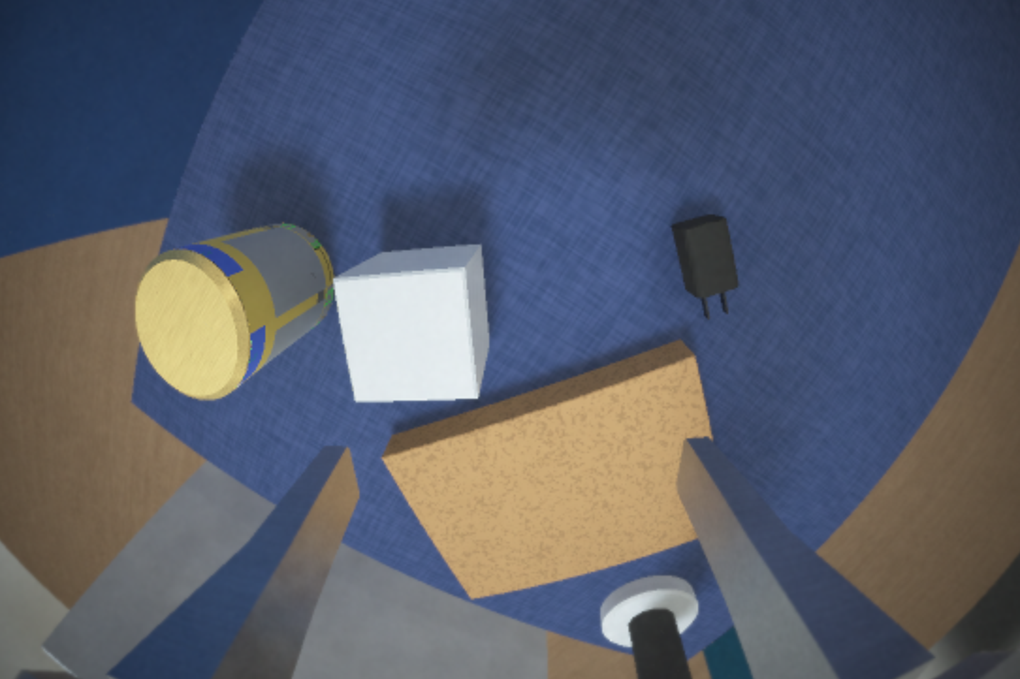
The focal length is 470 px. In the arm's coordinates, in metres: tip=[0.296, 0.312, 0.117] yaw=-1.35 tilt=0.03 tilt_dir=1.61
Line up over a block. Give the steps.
Block: pixel (414, 324)
Spot straight below the gripper: (522, 296)
Offset right in the picture ≈ -0.047 m
Offset up in the picture ≈ 0.009 m, after correcting for the viewing angle (in raw pixels, the point is below the landing spot)
Picture right, in the arm's axes = (cos(yaw), sin(yaw)) = (cos(-1.35), sin(-1.35)) = (0.219, -0.976)
Picture up, in the arm's axes = (-sin(yaw), cos(yaw)) = (0.976, 0.219)
Move = offset right × picture right + offset up × picture up = -0.047 × (0.219, -0.976) + 0.009 × (0.976, 0.219) = (-0.002, 0.048) m
Goal = tip + move = (0.296, 0.312) + (-0.002, 0.048) = (0.294, 0.360) m
Distance to move = √((-0.002)² + 0.048²) = 0.048 m
Lined up already (within 0.02 m)? 0.048 ≥ 0.02, so no
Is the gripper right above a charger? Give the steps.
Charger: pixel (706, 258)
Spot straight below the gripper: (522, 296)
Offset right in the picture ≈ 0.104 m
Offset up in the picture ≈ 0.028 m
Picture right, in the arm's axes = (cos(yaw), sin(yaw)) = (cos(-1.35), sin(-1.35)) = (0.219, -0.976)
Picture up, in the arm's axes = (-sin(yaw), cos(yaw)) = (0.976, 0.219)
Move = offset right × picture right + offset up × picture up = 0.104 × (0.219, -0.976) + 0.028 × (0.976, 0.219) = (0.050, -0.095) m
Goal = tip + move = (0.296, 0.312) + (0.050, -0.095) = (0.346, 0.217) m
Distance to move = √(0.050² + (-0.095)²) = 0.107 m
Lined up (within 0.02 m)? 0.107 ≥ 0.02, so no
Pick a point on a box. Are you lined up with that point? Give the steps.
Box: pixel (557, 474)
Spot straight below the gripper: (522, 296)
Offset right in the picture ≈ 0.021 m
Offset up in the picture ≈ -0.108 m
Picture right, in the arm's axes = (cos(yaw), sin(yaw)) = (cos(-1.35), sin(-1.35)) = (0.219, -0.976)
Picture up, in the arm's axes = (-sin(yaw), cos(yaw)) = (0.976, 0.219)
Move = offset right × picture right + offset up × picture up = 0.021 × (0.219, -0.976) + (-0.108) × (0.976, 0.219) = (-0.101, -0.044) m
Goal = tip + move = (0.296, 0.312) + (-0.101, -0.044) = (0.195, 0.268) m
Distance to move = √((-0.101)² + (-0.044)²) = 0.110 m
Lined up (within 0.02 m)? 0.110 ≥ 0.02, so no
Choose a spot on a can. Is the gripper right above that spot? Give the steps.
Can: pixel (230, 305)
Spot straight below the gripper: (522, 296)
Offset right in the picture ≈ -0.122 m
Offset up in the picture ≈ 0.027 m
Picture right, in the arm's axes = (cos(yaw), sin(yaw)) = (cos(-1.35), sin(-1.35)) = (0.219, -0.976)
Picture up, in the arm's axes = (-sin(yaw), cos(yaw)) = (0.976, 0.219)
Move = offset right × picture right + offset up × picture up = -0.122 × (0.219, -0.976) + 0.027 × (0.976, 0.219) = (0.000, 0.125) m
Goal = tip + move = (0.296, 0.312) + (0.000, 0.125) = (0.296, 0.437) m
Distance to move = √(0.000² + 0.125²) = 0.125 m
Lined up (within 0.02 m)? 0.125 ≥ 0.02, so no
